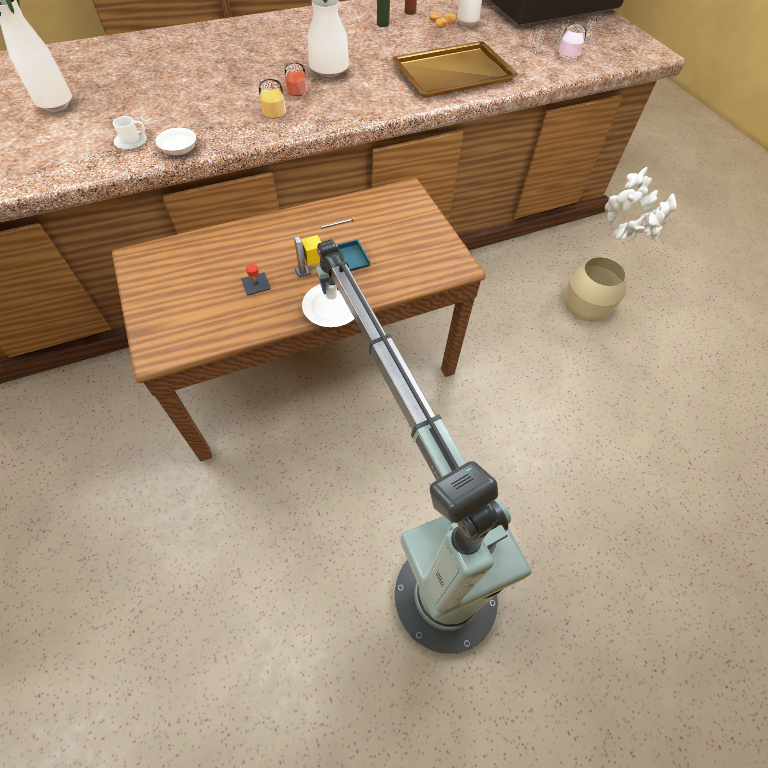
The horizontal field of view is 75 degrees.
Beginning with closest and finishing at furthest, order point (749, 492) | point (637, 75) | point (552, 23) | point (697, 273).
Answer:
point (749, 492) < point (637, 75) < point (552, 23) < point (697, 273)

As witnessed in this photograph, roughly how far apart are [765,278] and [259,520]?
3805 millimetres

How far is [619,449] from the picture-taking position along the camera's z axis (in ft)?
9.234

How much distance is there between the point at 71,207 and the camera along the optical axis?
2339 millimetres

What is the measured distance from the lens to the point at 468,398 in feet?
9.736

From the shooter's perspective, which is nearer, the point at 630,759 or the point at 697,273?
the point at 630,759

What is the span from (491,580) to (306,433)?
149.3 cm

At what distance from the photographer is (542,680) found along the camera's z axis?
2198mm

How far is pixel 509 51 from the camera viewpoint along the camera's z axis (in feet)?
9.688

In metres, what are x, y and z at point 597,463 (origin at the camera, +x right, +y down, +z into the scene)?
(1.181, 0.440, 2.765)

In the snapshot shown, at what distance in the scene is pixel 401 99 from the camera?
2636mm

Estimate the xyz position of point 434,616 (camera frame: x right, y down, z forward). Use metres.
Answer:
(0.158, 0.726, 1.561)

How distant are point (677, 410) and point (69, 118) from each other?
363.3cm

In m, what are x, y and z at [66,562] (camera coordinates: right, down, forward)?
(-1.530, 0.860, 2.408)

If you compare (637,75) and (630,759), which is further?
(637,75)

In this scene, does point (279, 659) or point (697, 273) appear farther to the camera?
point (697, 273)

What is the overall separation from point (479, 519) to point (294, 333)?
53.64 inches

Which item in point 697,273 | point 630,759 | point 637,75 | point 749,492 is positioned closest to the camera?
point 630,759

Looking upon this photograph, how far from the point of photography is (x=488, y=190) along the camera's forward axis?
3.313m

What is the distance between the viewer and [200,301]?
7.227 ft

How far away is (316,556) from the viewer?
8.056 ft

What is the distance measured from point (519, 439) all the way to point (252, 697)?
5.961 ft

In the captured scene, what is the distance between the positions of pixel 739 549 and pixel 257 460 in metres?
2.531
